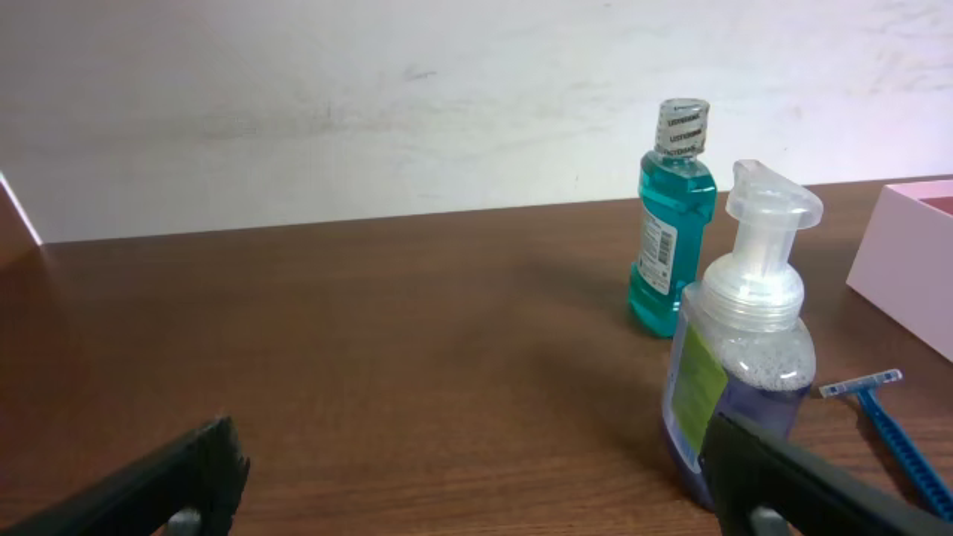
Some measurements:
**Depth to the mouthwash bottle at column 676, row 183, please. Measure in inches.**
13.0

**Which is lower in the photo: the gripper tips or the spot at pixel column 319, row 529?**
the spot at pixel column 319, row 529

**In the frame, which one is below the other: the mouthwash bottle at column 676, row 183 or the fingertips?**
the fingertips

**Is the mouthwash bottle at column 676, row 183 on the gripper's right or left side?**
right

